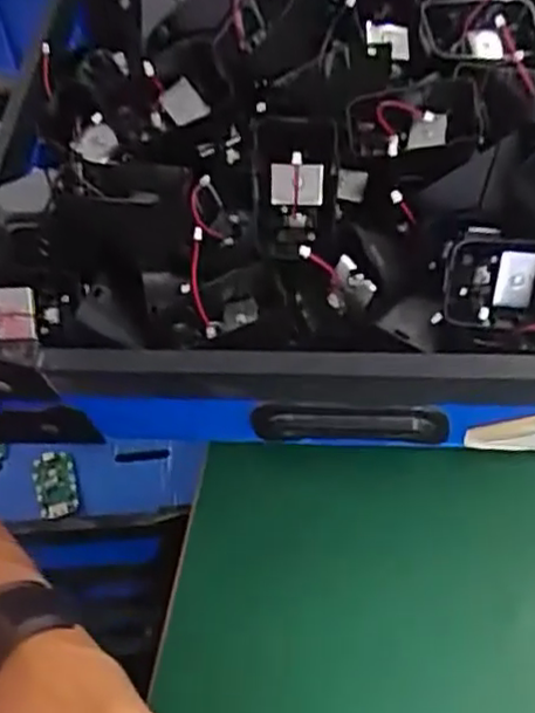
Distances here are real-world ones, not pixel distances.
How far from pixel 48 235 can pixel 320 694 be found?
28.5 cm

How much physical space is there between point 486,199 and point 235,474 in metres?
0.203

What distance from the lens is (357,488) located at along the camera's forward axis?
414 millimetres

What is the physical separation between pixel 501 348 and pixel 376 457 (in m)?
0.099

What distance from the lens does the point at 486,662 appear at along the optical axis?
0.367 metres

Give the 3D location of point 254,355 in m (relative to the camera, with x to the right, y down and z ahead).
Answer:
(-0.005, 0.002, 0.373)

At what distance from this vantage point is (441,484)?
404mm

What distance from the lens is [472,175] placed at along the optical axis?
1.302 feet

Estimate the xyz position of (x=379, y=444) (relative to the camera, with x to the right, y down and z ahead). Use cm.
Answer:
(6.4, 5.0, 41.3)

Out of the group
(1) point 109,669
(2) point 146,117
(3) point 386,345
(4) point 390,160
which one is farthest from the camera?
(2) point 146,117

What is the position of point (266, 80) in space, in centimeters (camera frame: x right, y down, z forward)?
(0.3, -15.2, 46.7)

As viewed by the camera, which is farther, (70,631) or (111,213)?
(111,213)

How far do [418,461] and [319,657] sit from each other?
0.410 feet

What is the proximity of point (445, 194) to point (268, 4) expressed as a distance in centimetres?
17.2

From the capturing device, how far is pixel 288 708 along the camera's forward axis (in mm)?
382

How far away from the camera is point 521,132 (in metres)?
0.393

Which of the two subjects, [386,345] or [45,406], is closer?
[386,345]

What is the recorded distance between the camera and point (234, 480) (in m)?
0.430

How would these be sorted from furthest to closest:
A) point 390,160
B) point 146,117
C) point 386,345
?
point 146,117
point 390,160
point 386,345

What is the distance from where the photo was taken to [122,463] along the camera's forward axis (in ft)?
2.001

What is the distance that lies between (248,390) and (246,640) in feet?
0.474

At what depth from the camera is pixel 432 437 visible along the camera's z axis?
39.2 cm

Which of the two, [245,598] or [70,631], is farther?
[245,598]
